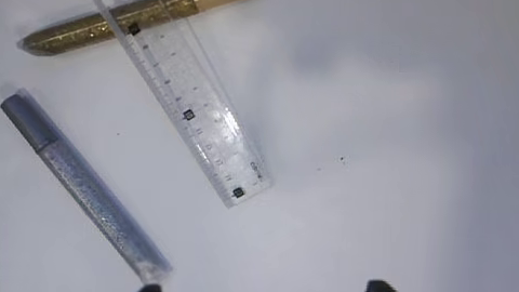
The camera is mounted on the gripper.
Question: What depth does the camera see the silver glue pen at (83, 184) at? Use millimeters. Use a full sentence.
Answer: The silver glue pen at (83, 184) has a depth from the camera of 296 mm.

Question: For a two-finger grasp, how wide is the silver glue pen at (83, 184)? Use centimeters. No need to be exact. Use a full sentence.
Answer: The width of the silver glue pen at (83, 184) is 2 cm.

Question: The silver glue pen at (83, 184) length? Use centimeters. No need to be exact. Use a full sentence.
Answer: Along its longest axis, the silver glue pen at (83, 184) measures 13 cm.

